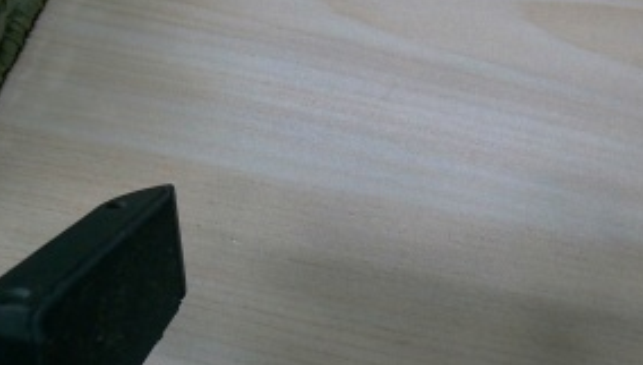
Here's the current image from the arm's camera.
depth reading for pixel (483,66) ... 13.7 centimeters
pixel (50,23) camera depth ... 16.0 centimeters
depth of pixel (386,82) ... 14.0 centimeters
